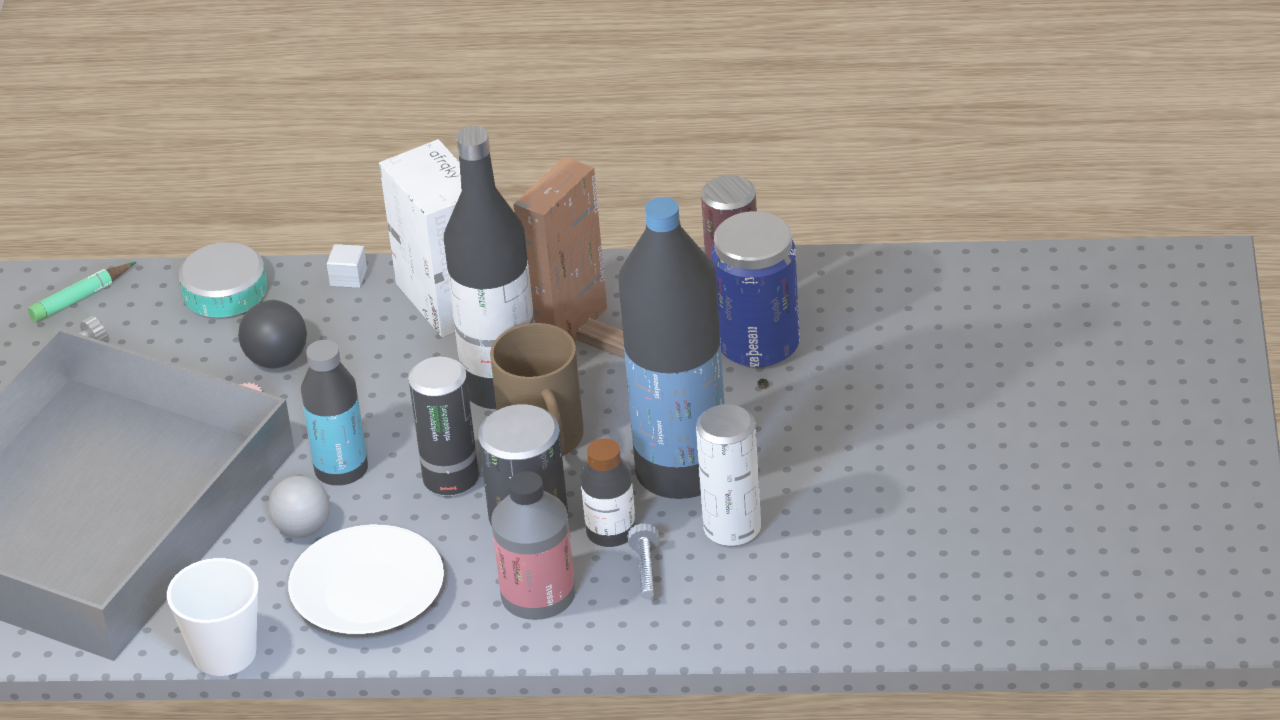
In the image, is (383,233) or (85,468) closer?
(85,468)

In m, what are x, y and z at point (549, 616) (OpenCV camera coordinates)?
(-0.081, 0.231, 3.288)

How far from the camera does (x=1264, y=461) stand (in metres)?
3.38

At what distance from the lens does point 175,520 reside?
3323 millimetres

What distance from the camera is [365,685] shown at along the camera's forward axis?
3.26m

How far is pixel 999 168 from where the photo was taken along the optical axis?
4846 mm

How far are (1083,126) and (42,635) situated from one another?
2033 millimetres

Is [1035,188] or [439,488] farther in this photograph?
[1035,188]

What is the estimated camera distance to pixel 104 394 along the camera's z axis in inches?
140.06

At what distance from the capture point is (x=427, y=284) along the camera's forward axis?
357.0 centimetres

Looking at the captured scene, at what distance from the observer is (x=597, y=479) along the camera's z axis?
3.31 meters

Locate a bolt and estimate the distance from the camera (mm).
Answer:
[644, 546], 3323 mm

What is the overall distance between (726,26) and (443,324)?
1.63m

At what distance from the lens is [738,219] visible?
3484 millimetres

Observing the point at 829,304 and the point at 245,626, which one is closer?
the point at 245,626

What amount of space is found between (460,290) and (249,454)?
0.817ft

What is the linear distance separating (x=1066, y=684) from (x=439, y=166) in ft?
2.67

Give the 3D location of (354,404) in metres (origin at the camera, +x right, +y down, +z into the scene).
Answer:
(-0.265, 0.041, 3.394)
